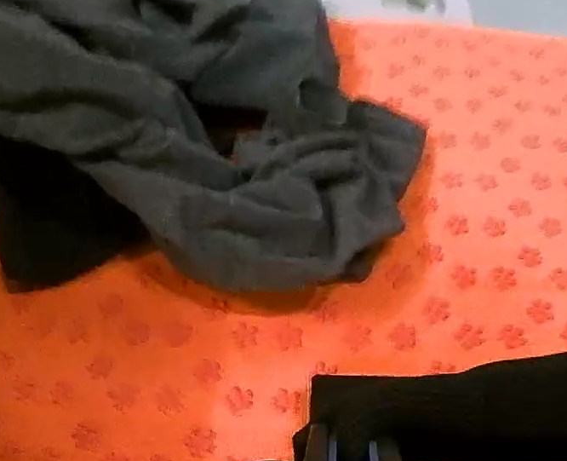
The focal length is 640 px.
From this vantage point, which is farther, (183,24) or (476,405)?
(183,24)

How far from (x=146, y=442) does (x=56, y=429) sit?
0.038m

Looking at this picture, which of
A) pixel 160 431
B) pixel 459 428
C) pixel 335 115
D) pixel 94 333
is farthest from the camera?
pixel 335 115

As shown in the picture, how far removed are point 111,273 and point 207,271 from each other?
0.186 feet

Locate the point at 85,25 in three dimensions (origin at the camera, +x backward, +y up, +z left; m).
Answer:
(-0.262, 0.091, 0.088)

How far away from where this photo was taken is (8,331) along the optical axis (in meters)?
0.262

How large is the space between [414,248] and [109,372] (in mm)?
141

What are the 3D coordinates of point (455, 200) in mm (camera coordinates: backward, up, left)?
(-297, 15, -81)

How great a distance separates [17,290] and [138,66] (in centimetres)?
11.5

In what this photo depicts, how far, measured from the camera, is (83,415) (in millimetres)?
236

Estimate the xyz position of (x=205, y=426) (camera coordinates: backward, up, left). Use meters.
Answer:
(-0.231, -0.073, 0.030)

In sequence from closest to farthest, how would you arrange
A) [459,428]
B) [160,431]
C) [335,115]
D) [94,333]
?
[459,428] → [160,431] → [94,333] → [335,115]

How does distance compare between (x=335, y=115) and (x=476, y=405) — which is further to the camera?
(x=335, y=115)

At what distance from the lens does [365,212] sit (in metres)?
0.260

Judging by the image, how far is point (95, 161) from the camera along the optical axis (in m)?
0.252

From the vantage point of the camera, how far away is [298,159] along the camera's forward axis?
266mm

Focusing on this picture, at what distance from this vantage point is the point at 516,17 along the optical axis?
0.408 metres

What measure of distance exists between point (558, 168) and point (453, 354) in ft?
0.419

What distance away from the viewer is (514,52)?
37.6cm

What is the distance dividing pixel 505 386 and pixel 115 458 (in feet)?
0.472

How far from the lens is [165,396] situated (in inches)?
9.45

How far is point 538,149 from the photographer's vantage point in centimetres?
31.7

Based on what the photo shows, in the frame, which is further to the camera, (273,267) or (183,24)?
(183,24)
